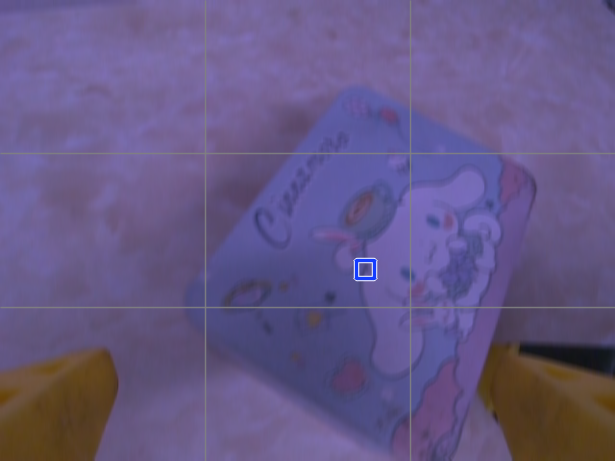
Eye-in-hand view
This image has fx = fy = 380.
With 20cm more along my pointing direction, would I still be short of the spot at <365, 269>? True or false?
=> False.
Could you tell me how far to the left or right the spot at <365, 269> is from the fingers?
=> 2.9cm to the right.
